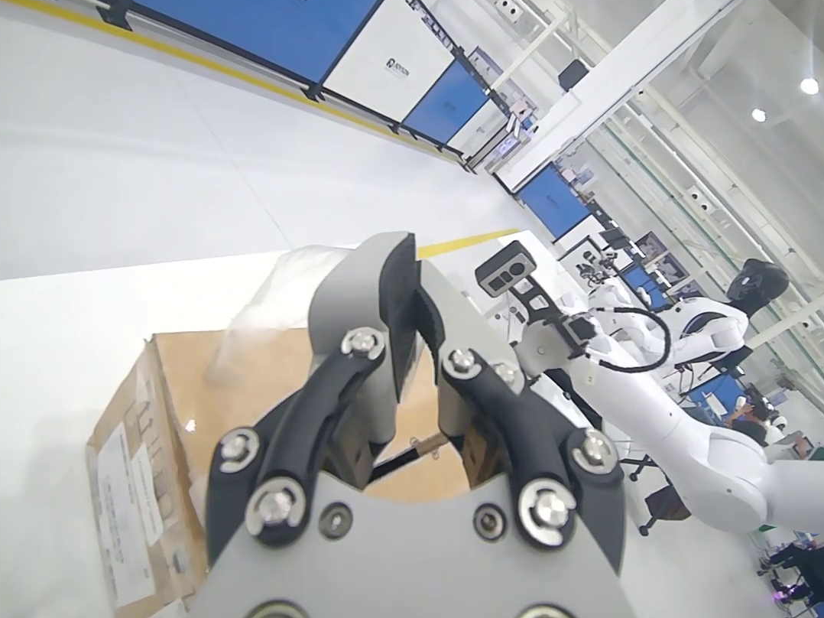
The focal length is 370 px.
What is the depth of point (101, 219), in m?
1.11
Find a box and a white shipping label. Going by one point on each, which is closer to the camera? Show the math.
Box: at (154, 439), depth ≈ 19.8 cm
White shipping label: at (120, 528), depth ≈ 22.3 cm
Comparison: 19.8 < 22.3
Answer: box
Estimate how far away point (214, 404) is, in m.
0.21
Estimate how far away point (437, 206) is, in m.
3.86
